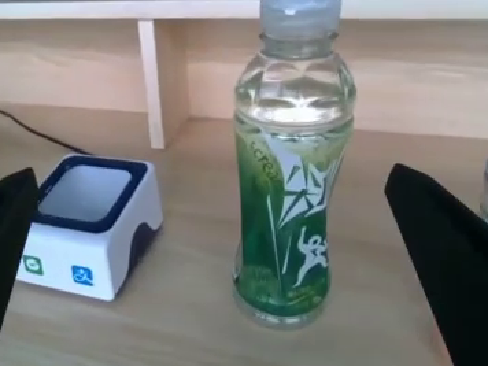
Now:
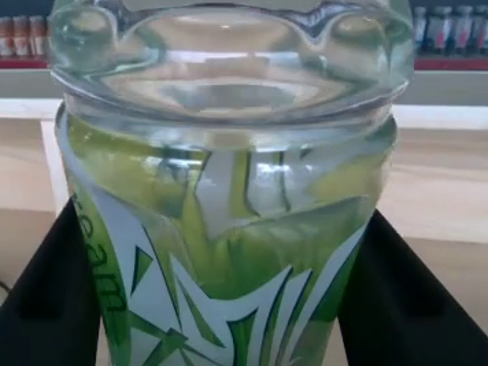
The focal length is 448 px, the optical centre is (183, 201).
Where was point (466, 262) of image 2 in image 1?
out of view
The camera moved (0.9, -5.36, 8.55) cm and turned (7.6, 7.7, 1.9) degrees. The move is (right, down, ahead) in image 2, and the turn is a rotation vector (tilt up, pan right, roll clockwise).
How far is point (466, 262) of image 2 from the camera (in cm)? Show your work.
In image 1: out of view, so can't triangulate
Estimated depth ≈ 44.5 cm
